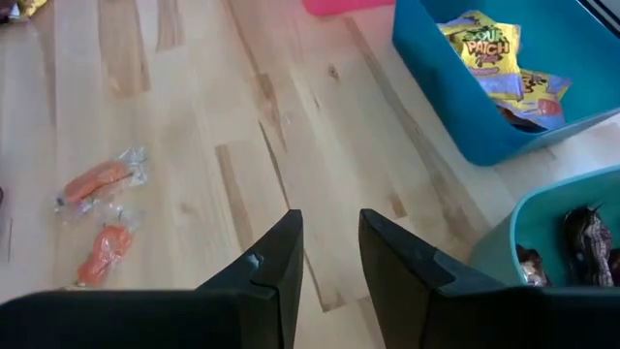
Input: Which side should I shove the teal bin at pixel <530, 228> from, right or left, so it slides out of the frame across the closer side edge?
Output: left
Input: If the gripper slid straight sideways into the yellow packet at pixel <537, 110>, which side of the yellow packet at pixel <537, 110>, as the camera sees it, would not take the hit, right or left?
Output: right
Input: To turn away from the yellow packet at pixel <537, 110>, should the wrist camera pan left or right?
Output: left
